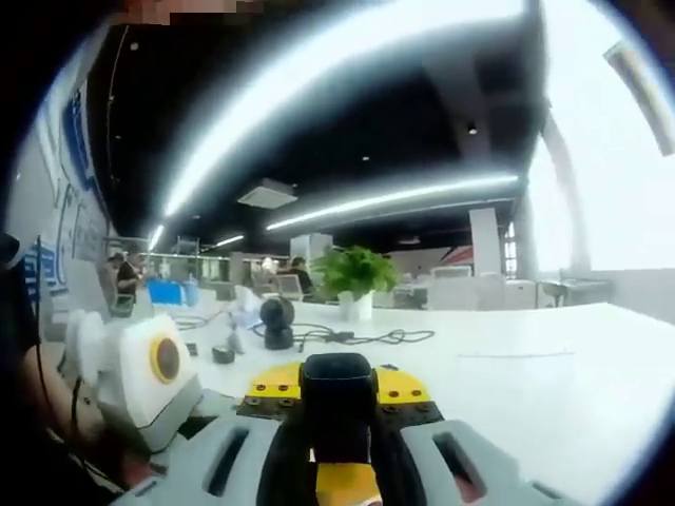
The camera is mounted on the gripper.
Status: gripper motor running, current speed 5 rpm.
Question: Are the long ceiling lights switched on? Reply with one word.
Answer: Yes

Question: Determine whether the potted plant @ (x=354, y=277) is located at a distance greater than 60 cm from the camera. Yes or no?
Answer: Yes

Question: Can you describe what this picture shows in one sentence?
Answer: A wide, fisheye view over a gripper with yellow and grey parts shows a white table with a leafy green plant, cables and small devices, with people in the background.

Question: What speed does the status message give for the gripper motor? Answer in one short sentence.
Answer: The gripper motor's speed is 5 rpm.

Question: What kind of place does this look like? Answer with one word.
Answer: Office

